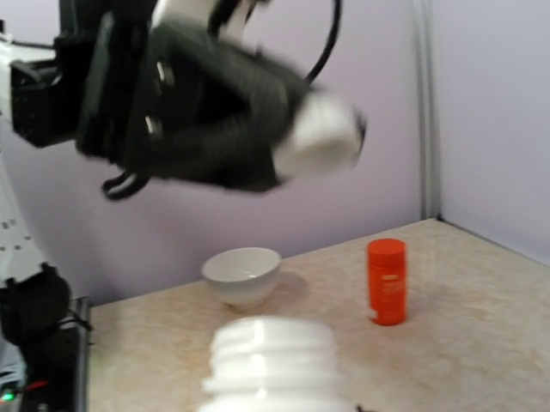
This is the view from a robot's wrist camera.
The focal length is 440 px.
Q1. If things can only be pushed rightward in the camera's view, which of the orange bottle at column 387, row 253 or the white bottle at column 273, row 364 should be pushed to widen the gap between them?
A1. the orange bottle

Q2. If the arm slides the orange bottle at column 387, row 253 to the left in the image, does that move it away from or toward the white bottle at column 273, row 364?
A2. toward

